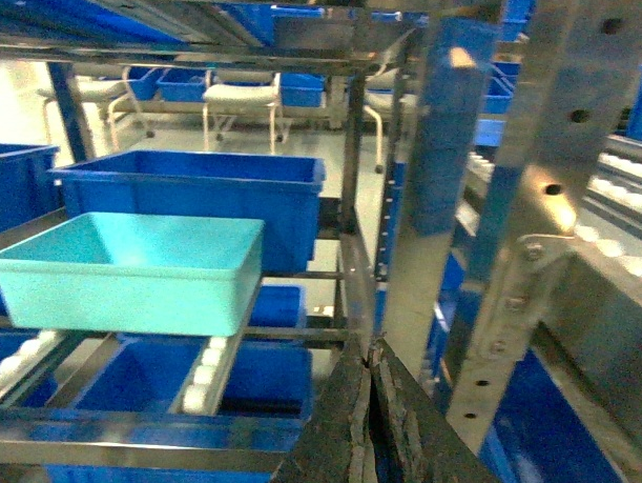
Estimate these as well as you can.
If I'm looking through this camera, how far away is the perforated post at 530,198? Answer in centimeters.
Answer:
29.1 centimeters
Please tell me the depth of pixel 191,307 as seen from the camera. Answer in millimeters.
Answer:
555 millimeters
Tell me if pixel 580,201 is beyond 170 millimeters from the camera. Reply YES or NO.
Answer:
YES
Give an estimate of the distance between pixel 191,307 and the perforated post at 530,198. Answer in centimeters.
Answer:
42.5 centimeters
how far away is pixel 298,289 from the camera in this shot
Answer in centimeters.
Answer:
119.7 centimeters
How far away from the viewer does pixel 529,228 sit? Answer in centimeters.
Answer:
30.2 centimeters
